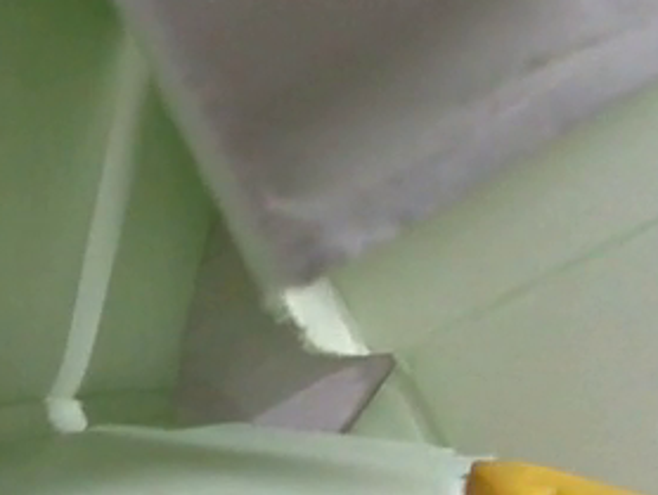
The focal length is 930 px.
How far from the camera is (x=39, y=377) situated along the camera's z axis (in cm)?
9.4

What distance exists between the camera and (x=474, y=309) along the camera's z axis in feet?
0.435

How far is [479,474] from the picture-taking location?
0.094 meters

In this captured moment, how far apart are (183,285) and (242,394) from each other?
0.058 feet

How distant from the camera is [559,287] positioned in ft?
0.433

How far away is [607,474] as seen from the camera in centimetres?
12.8

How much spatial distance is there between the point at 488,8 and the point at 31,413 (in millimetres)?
71

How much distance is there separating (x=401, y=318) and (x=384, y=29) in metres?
0.097

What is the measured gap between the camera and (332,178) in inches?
1.51

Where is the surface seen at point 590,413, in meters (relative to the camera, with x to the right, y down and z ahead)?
(0.034, 0.022, 0.129)

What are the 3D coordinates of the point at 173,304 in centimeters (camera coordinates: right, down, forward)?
(-2.2, 0.8, 12.9)

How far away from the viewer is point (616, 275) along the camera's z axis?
0.131 m

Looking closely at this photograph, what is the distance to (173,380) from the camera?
134mm

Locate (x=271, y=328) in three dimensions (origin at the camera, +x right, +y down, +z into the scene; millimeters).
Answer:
(-9, 11, 135)

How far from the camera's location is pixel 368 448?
0.402 feet
